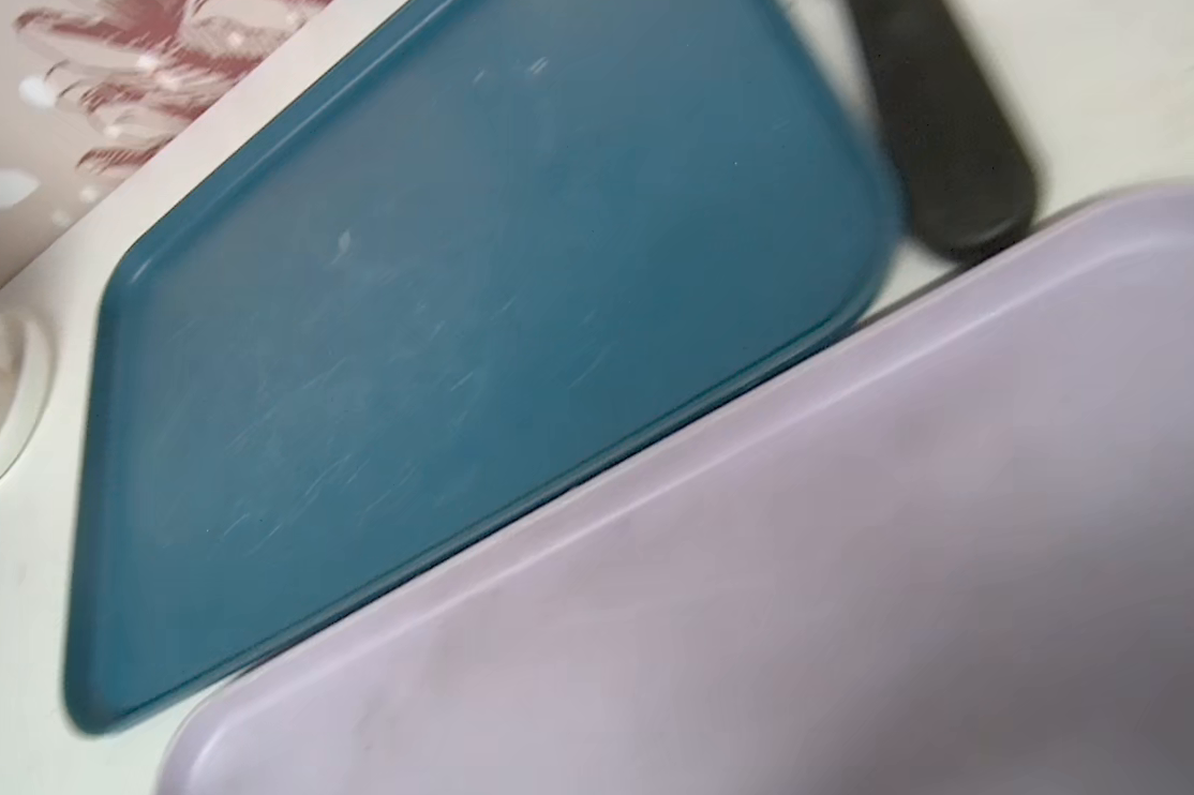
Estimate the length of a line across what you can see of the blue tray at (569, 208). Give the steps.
Real size ≈ 38.0 cm
Edges: (80, 508), (796, 36)
Apparent size = sqrt((796 - 80)^2 + (508 - 36)^2) = 858 px
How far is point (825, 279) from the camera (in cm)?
21.3
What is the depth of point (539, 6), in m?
0.316
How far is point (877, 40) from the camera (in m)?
0.214
